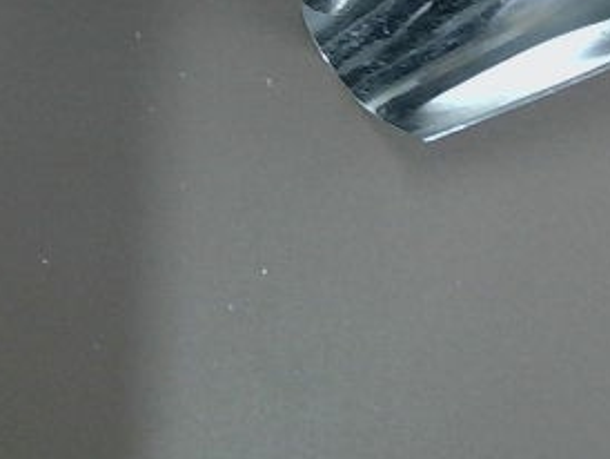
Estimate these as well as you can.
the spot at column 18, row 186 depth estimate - 34.9 cm
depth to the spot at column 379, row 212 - 34.6 cm
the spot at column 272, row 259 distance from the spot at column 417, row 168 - 5.7 cm
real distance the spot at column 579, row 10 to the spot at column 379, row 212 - 9.5 cm
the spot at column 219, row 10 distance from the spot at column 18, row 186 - 8.6 cm
